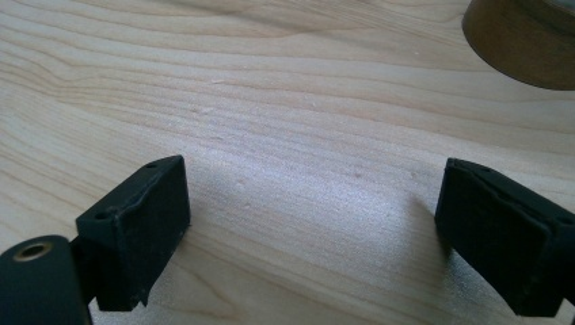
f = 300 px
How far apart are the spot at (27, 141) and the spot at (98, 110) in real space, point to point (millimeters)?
about 28 mm
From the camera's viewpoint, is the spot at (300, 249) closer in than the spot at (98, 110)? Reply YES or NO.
YES
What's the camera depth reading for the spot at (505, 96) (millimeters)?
about 123 mm
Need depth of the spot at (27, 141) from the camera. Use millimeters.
about 113 mm
